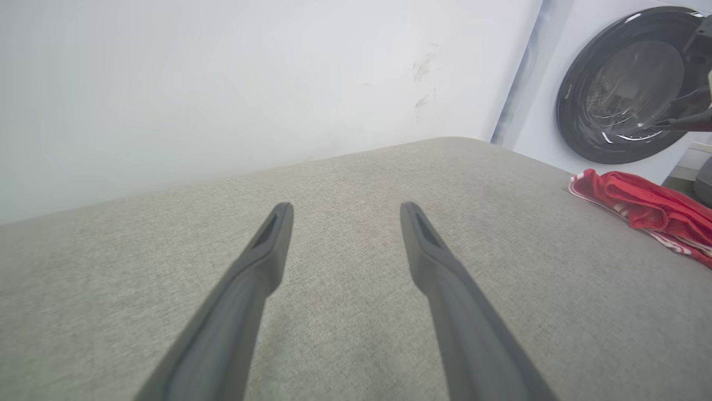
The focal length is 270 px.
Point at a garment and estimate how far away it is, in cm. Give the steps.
Location: (645, 206)
Opposite edges: (638, 229), (661, 186)
Span in pixels = sqrt((661 - 638)**2 + (229 - 186)**2) = 49 px
Actual span ~ 5.6 cm
Distance from the camera = focal length * actual span / span in pixels = 270 * 5.6 / 49 = 30.9 cm
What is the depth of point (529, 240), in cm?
26.4
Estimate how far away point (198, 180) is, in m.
0.478
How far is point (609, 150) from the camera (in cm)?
91.6
